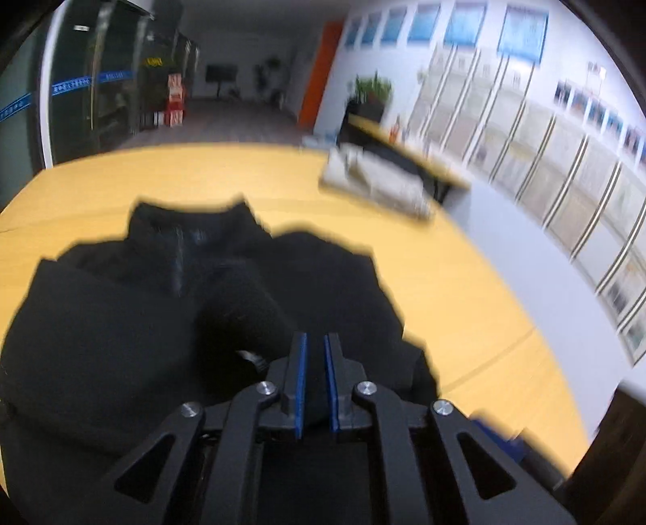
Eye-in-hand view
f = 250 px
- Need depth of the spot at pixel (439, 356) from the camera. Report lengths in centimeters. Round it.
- Somewhere near 32 cm.
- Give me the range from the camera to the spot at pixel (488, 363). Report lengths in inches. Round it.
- Close to 13 in.
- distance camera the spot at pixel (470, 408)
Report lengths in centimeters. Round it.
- The depth is 26 cm.
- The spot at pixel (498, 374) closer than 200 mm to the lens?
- no
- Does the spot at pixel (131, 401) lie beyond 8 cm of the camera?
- yes
